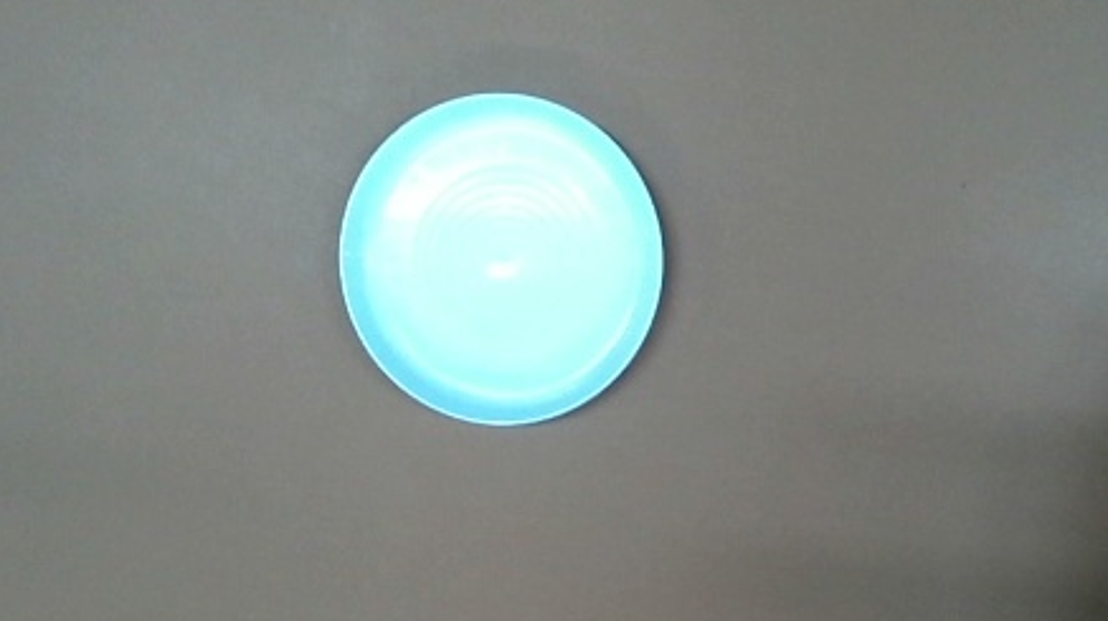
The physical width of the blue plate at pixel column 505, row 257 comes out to 18.7 centimetres.
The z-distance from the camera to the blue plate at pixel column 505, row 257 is 56.6 centimetres.
